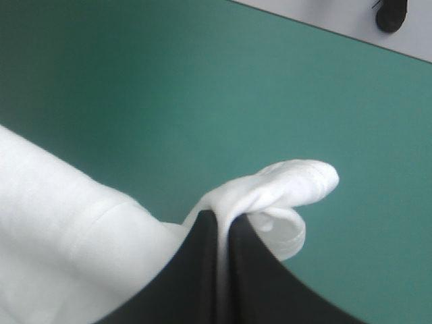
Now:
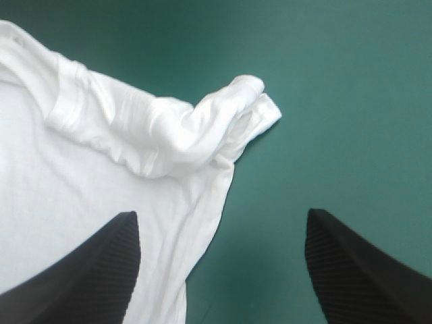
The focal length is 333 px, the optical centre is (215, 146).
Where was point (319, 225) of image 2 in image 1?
on the gripper
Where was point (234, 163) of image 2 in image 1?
hidden
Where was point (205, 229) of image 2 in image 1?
out of view
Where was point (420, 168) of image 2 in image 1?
[428, 263]
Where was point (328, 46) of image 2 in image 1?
[318, 110]
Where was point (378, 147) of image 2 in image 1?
[382, 237]
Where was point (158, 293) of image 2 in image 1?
out of view
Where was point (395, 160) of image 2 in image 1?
[402, 255]
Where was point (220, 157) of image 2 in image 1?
hidden
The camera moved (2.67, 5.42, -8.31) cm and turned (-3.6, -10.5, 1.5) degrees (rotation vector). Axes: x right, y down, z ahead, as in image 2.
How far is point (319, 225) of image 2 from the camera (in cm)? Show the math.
Match in image 1: it moves with the camera, so can't triangulate
Depth by eye ≈ 10.5 cm
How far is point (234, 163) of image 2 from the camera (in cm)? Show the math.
Match in image 1: hidden, so can't triangulate
Depth by eye ≈ 34.1 cm
